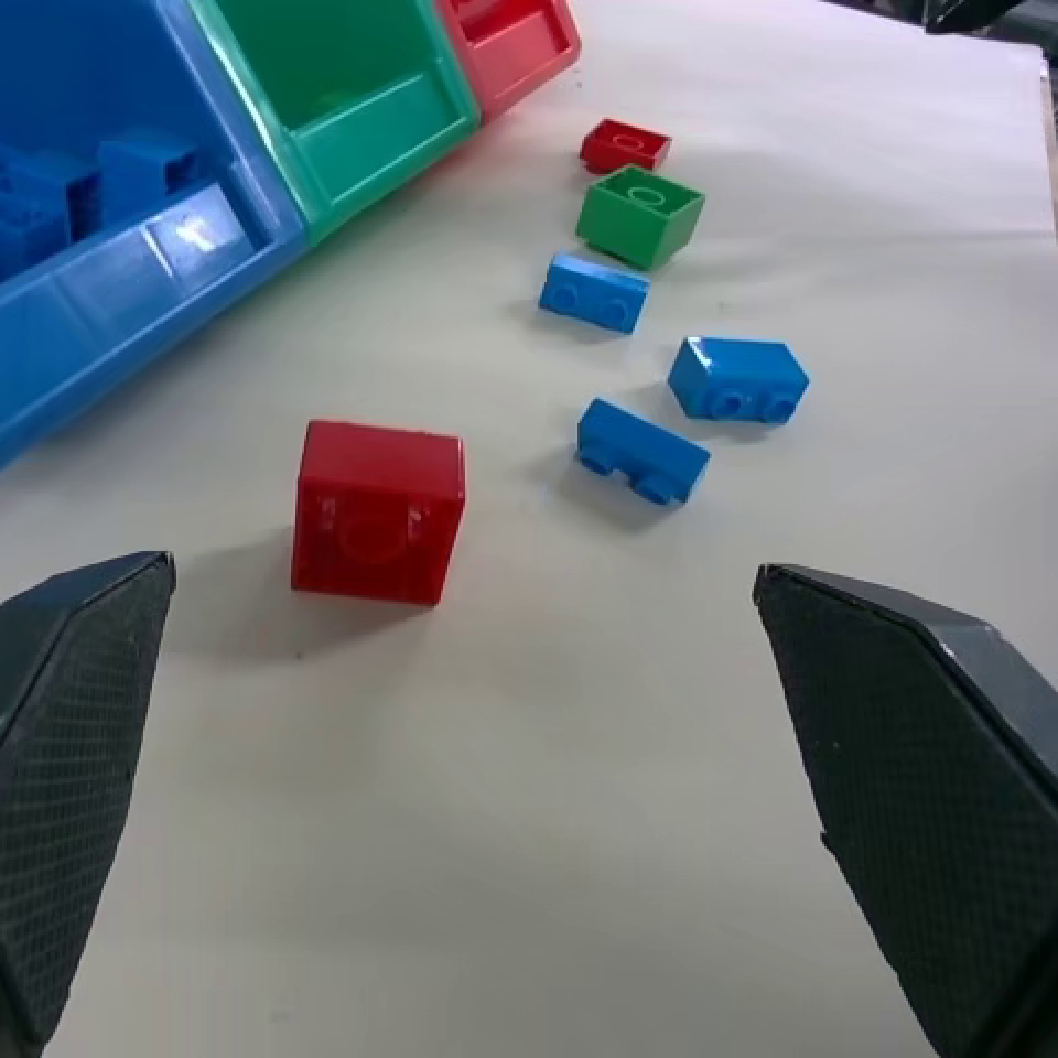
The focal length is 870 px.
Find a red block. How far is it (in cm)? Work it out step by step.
Pixel: (378, 490)
Edges: (369, 595), (388, 431)
Apparent span = √((388 − 369)² + (595 − 431)²) = 165 px
Actual span ≈ 3.3 cm
Depth = focal length × actual span / apparent span = 870 × 3.3 / 165 = 17.4 cm
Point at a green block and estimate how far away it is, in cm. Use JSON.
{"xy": [638, 219], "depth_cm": 29.3}
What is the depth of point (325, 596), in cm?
17.8
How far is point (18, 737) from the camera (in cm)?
6.3
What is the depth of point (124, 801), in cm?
8.6
